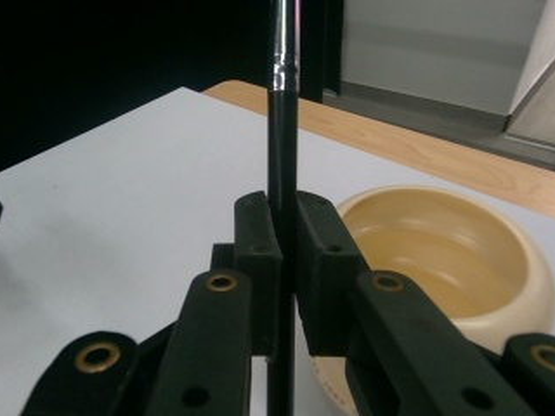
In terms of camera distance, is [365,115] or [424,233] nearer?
[424,233]

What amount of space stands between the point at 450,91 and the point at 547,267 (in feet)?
5.469

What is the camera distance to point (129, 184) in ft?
1.292

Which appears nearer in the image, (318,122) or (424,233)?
(424,233)

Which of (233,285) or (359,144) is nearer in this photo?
(233,285)

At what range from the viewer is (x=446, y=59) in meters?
1.565

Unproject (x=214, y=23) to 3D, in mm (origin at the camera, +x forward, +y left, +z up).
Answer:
(1076, 184, 535)

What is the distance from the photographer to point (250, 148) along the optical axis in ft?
1.410

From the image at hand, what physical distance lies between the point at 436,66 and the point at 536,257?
1653mm

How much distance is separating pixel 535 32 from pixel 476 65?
20.2 centimetres

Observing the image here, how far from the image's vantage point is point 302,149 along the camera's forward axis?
1.375 ft

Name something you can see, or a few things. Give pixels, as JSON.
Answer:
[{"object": "brush", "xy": [281, 148]}]

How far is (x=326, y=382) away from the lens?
0.202 m

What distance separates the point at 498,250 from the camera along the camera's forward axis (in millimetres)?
186

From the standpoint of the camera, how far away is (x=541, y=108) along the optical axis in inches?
66.96

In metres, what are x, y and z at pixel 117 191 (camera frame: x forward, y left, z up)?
(0.386, 0.170, 0.017)

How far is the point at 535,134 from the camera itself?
1.564m

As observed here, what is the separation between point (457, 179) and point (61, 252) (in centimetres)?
38.7
